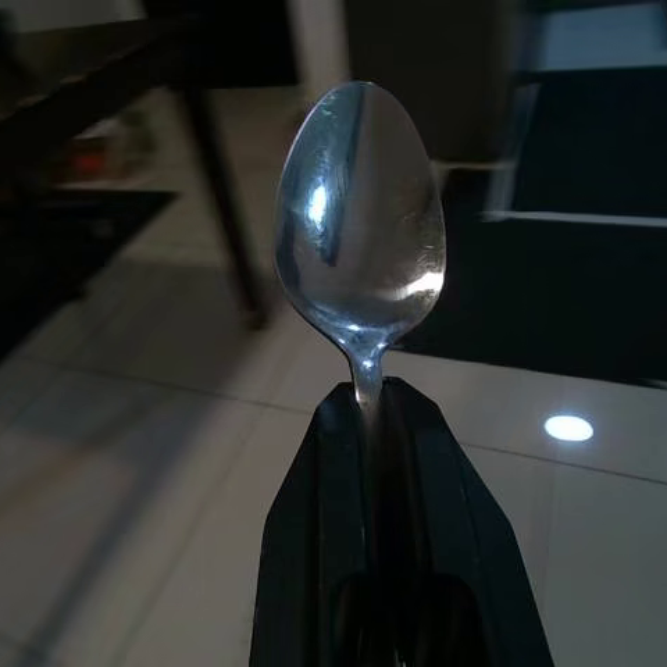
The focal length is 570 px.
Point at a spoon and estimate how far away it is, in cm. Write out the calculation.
Position in the image: (360, 246)
Opposite edges: (275, 247), (445, 247)
Span in pixels = 445 − 275 = 170 px
True span ≈ 3.9 cm
Distance from the camera = focal length × true span / span in pixels = 570 × 3.9 / 170 = 13.1 cm
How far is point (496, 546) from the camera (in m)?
0.069
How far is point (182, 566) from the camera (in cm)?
88.7
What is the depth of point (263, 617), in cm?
6.8
